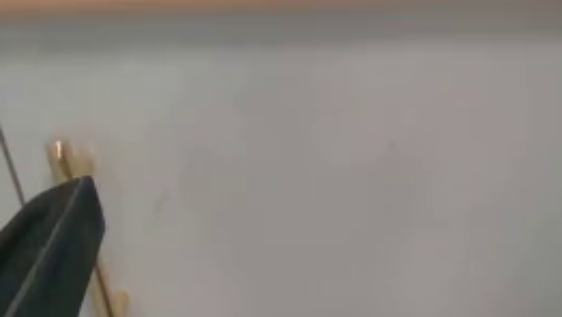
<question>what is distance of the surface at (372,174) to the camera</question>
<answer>354 mm.</answer>
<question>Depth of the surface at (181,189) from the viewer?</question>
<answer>360 mm.</answer>
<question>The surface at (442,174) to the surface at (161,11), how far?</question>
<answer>158 mm.</answer>
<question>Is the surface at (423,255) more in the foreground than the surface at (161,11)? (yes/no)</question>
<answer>No.</answer>
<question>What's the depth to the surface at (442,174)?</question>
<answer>354 mm.</answer>
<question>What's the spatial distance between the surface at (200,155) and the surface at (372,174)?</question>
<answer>87 mm.</answer>
